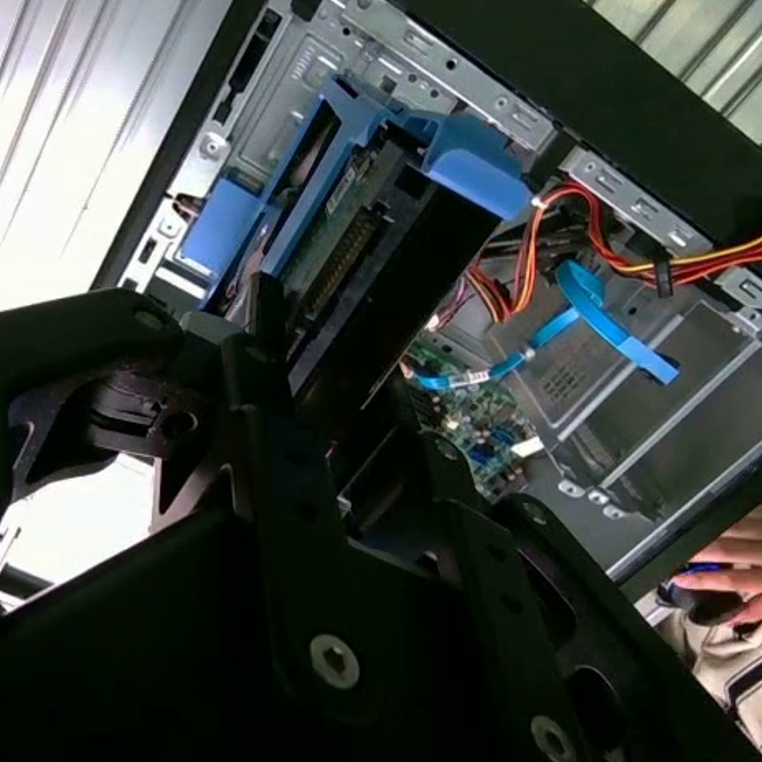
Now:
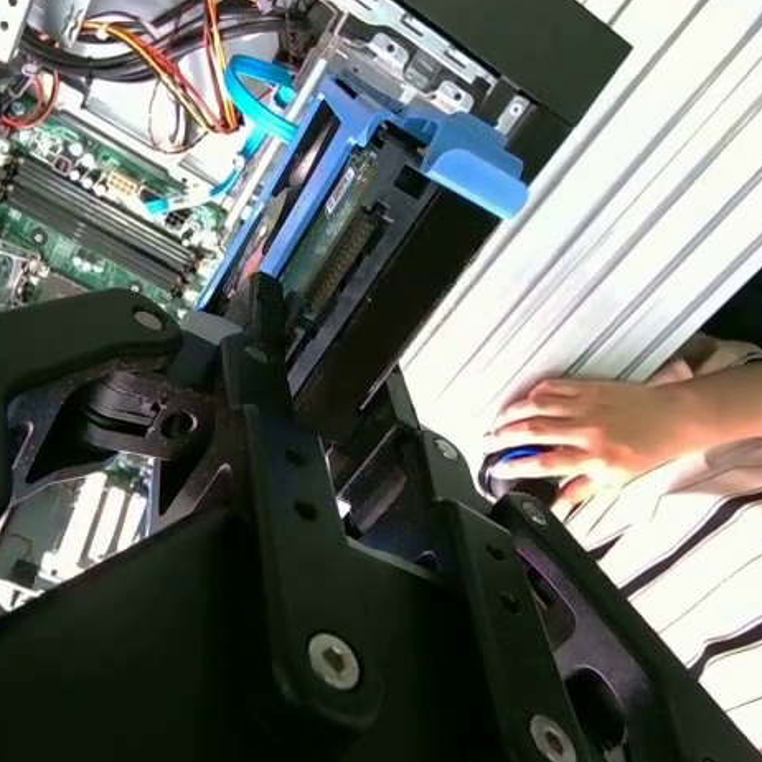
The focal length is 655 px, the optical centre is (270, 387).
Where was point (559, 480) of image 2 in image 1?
[745, 595]
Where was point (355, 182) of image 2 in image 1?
moved
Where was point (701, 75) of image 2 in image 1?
out of view
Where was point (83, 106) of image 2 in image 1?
hidden
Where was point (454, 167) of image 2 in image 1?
moved
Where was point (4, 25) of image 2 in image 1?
hidden
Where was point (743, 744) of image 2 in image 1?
on the gripper
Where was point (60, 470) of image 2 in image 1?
on the gripper
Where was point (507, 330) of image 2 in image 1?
hidden
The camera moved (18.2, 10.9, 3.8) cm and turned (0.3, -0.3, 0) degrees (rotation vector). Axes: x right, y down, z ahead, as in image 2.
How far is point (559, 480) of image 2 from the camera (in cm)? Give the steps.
Same point in image 1: (745, 595)
Lens distortion: small
Corrected for the turn = (745, 595) rotated by (-0.3, 0.3, 0) degrees = (751, 600)
Parallax in x = 751 - 559 = 192 px
Pixels from centre = 751 - 270 = 481 px
Depth = (focal length × move right - pixels from centre × move ahead) / parallax = (655 × 18.2 - 481 × 3.8) / 192 = (11921 - 1827.8) / 192 = 10093.2 / 192 = 52.6 cm
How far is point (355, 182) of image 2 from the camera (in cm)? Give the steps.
Same point in image 1: it moved, so can't triangulate
Estimated depth ≈ 13.6 cm
